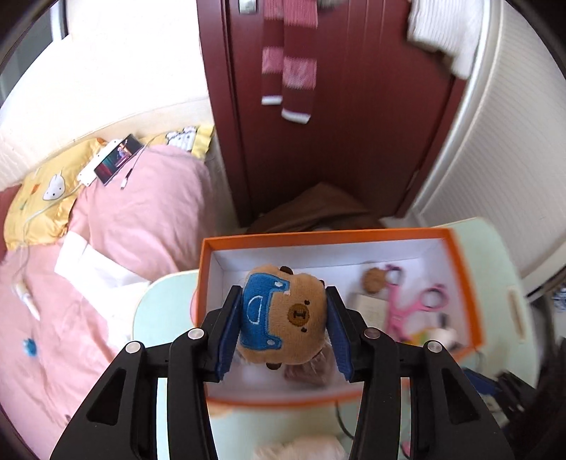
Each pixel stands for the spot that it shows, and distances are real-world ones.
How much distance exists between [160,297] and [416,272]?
0.968 ft

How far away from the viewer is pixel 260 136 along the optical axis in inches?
23.81

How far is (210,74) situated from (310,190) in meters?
0.508

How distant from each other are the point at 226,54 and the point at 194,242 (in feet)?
1.496

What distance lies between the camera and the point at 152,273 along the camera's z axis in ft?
1.031

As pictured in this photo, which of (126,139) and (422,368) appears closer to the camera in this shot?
(422,368)

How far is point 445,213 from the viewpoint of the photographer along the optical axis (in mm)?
697

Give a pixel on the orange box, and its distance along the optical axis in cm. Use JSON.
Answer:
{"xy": [318, 235], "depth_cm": 17.3}

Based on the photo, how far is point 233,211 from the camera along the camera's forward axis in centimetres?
86.1

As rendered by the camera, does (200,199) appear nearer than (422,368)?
No

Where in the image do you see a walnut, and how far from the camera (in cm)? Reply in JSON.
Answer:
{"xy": [374, 279], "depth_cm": 19.6}

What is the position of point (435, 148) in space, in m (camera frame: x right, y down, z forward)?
(0.584, -0.335, 0.616)

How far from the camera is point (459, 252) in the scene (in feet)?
0.538

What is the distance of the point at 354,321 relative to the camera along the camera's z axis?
0.084 metres

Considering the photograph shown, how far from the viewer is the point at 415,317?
7.20 inches

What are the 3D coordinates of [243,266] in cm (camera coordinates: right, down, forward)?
(-3.6, 2.9, 20.9)

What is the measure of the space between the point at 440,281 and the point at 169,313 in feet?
0.981

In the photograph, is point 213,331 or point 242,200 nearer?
point 213,331

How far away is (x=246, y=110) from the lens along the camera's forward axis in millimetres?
528
